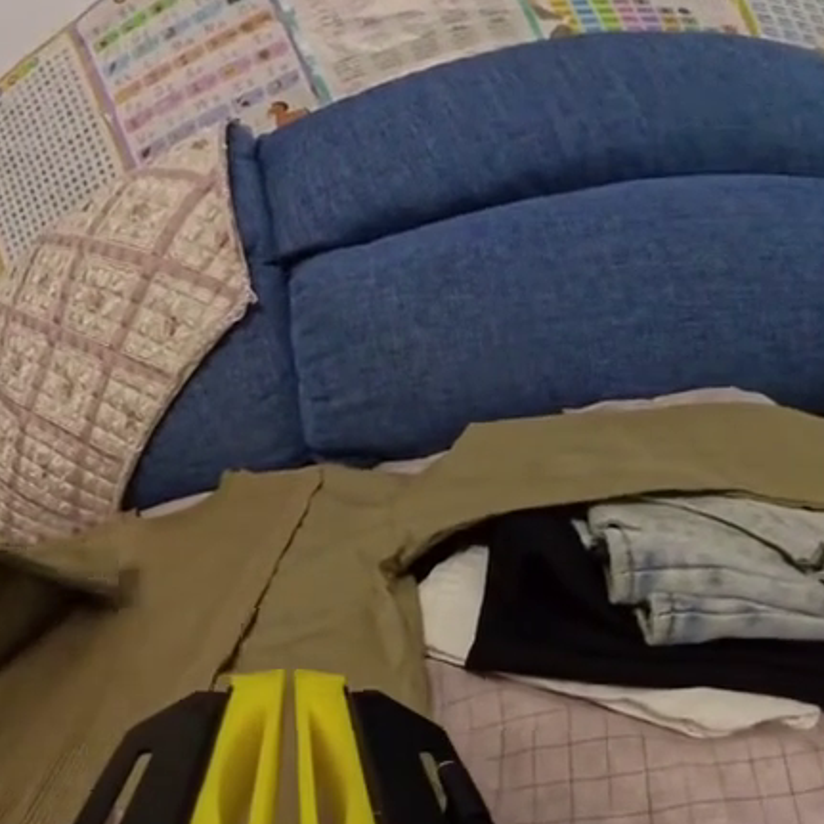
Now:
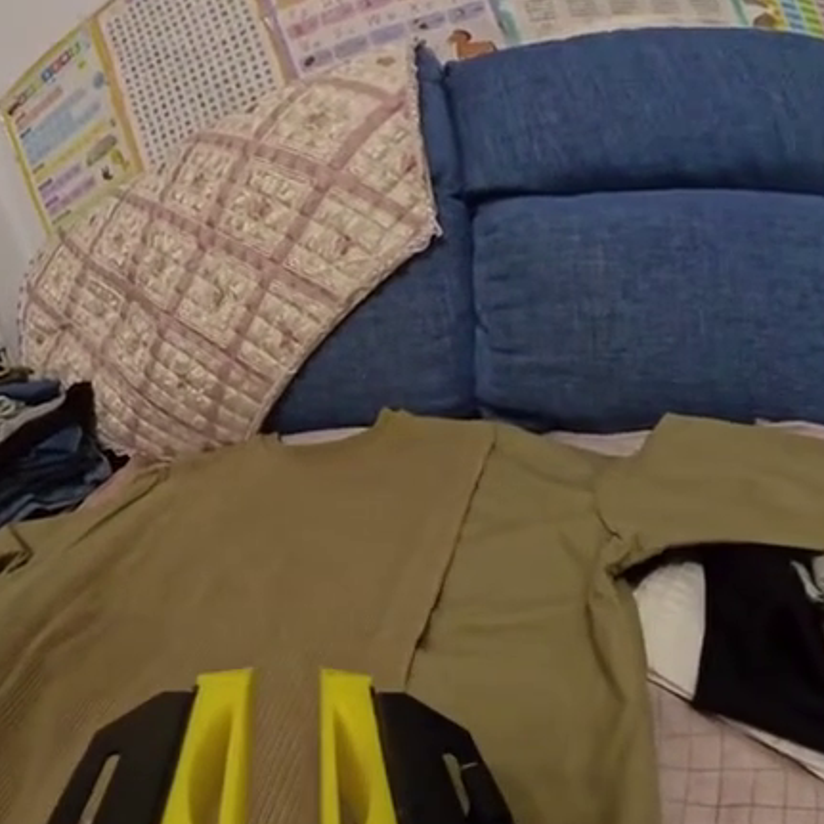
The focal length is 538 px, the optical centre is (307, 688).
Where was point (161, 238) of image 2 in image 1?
[16, 339]
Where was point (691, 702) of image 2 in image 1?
[466, 667]
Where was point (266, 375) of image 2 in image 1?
[117, 456]
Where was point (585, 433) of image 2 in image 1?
[407, 459]
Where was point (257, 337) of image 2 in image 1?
[105, 421]
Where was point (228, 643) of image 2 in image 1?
[73, 699]
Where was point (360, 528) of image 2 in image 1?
[191, 580]
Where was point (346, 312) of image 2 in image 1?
[180, 387]
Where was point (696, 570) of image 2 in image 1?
[481, 551]
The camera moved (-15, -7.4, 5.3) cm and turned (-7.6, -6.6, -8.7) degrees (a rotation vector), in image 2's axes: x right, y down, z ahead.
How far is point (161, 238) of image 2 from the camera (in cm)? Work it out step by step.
Match in image 1: (16, 339)
Lens distortion: too large to triangulate
Depth by eye ≈ 120.7 cm
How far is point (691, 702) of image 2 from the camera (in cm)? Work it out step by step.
Match in image 1: (466, 667)
Lens distortion: too large to triangulate
Depth by eye ≈ 46.5 cm
